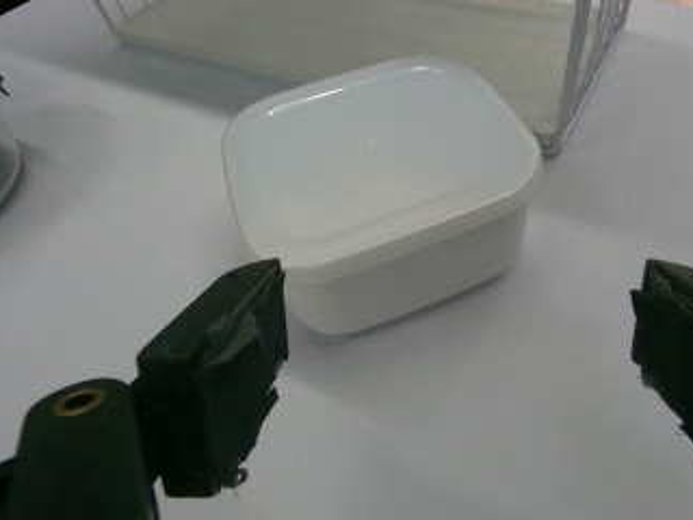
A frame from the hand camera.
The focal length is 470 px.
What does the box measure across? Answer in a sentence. It measures about 123 millimeters.
